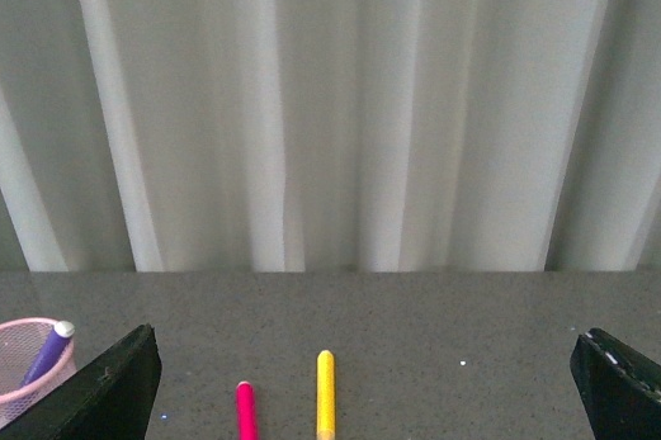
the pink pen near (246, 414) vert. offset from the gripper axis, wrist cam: Down: 0.28 m.
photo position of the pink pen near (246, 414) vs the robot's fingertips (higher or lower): Lower.
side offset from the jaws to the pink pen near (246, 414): Left: 0.07 m.
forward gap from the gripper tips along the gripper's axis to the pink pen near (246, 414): 0.22 m.
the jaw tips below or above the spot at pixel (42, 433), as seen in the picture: Above.
